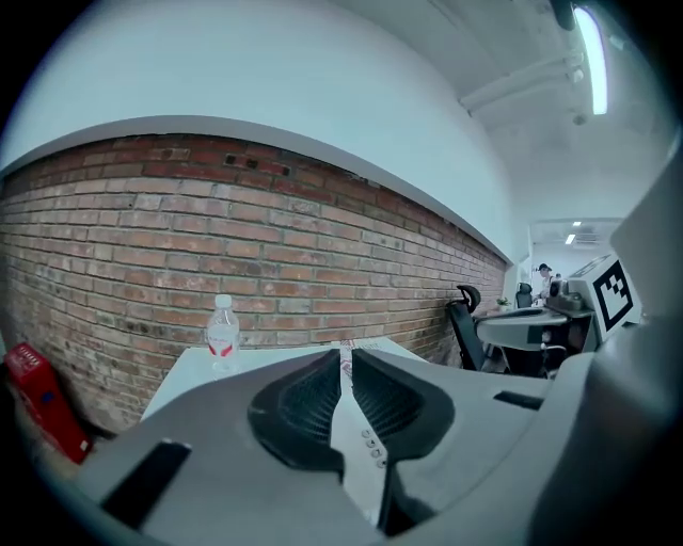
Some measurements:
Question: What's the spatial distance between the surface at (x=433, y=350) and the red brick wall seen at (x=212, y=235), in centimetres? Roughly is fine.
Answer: 135 centimetres

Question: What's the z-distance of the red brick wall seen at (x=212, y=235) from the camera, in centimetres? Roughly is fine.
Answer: 41 centimetres

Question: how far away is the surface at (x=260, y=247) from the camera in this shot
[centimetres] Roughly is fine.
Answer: 48 centimetres

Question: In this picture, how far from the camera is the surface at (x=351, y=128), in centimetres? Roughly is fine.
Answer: 44 centimetres

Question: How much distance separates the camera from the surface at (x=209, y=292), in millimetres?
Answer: 421 millimetres

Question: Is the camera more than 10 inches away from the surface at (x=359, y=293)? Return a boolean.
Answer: true

